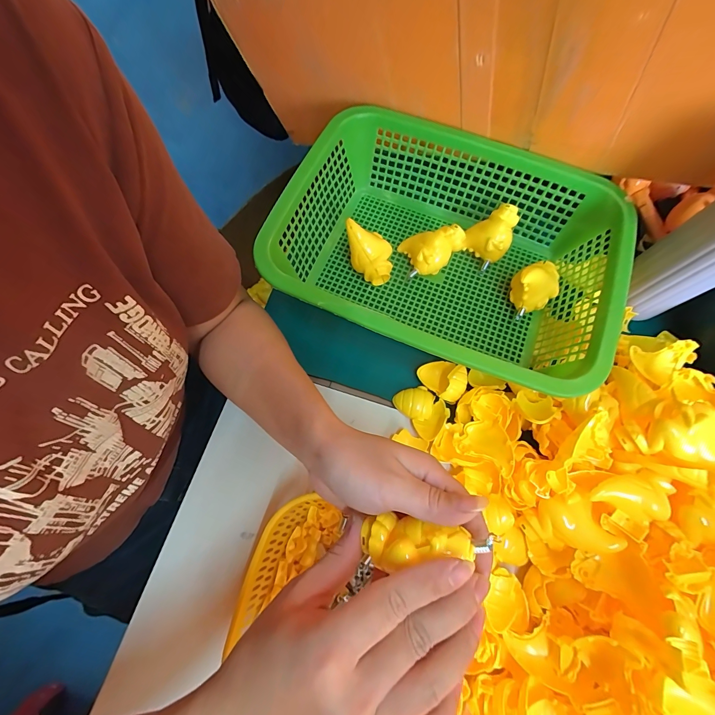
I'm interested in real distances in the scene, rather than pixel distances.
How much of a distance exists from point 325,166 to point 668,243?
0.37 meters

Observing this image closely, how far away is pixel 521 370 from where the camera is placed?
0.29 metres

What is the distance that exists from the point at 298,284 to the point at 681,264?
0.37 metres

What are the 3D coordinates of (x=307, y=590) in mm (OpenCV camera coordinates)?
(-28, 132, 187)

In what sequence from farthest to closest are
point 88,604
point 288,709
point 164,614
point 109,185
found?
point 88,604
point 164,614
point 109,185
point 288,709

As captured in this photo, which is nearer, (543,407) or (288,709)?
(288,709)

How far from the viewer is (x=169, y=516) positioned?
1.251 feet

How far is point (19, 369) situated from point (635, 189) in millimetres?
644

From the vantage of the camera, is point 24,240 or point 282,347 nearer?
point 24,240

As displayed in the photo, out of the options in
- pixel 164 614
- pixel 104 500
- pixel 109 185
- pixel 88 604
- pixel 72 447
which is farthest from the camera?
pixel 88 604

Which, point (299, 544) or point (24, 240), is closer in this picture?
point (24, 240)

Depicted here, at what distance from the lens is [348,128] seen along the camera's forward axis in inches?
15.62

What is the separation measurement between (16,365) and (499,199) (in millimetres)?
470

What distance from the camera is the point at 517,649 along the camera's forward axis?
0.891ft

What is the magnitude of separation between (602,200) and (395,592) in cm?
42.0

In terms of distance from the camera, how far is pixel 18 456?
0.19m

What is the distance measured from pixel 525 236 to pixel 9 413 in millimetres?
516

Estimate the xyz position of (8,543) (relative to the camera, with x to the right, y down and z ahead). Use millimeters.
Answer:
(-207, 110, 196)

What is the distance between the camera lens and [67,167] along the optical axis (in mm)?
156

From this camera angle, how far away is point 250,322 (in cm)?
32.7

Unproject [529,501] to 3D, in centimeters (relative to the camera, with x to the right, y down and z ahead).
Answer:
(15.9, 13.3, 30.6)

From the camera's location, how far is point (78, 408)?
212mm

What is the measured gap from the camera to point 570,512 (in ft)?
0.95
